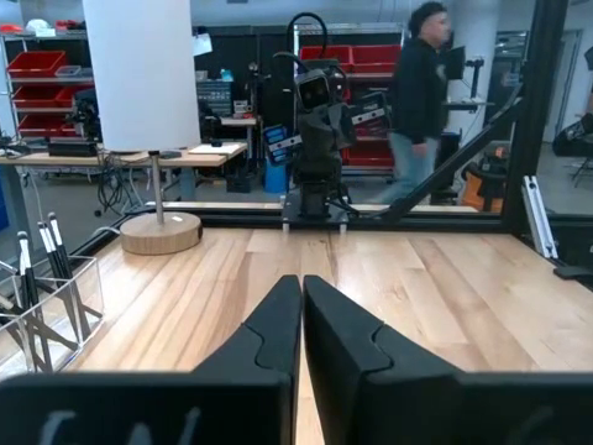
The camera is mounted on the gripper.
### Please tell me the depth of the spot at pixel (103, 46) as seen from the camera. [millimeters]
553 mm

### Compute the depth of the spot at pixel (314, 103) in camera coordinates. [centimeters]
59.8 cm

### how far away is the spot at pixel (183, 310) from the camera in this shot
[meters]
0.473 m

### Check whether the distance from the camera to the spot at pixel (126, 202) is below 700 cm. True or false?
True

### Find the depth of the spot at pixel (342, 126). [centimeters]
60.3 cm

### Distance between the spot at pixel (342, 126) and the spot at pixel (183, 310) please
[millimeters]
347 mm

